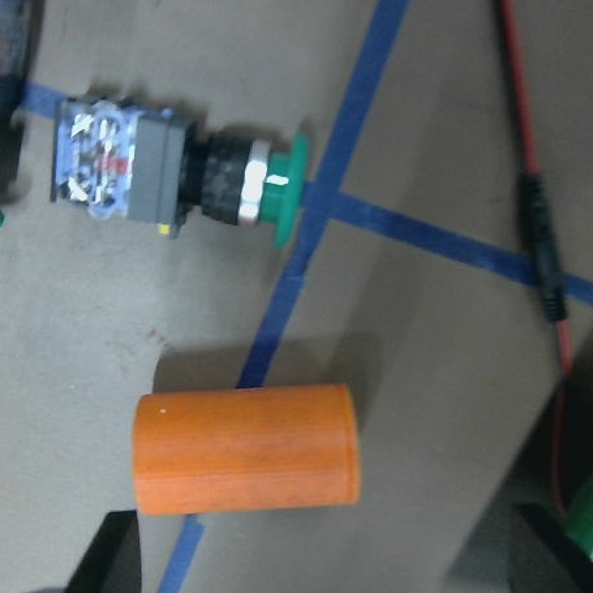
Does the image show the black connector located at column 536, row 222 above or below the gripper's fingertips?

above

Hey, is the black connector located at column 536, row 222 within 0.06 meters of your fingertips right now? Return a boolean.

false

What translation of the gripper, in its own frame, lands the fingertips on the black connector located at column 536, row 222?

0.084 meters to the right, 0.080 meters up, 0.072 meters forward

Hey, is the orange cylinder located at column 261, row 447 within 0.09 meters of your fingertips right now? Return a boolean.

true

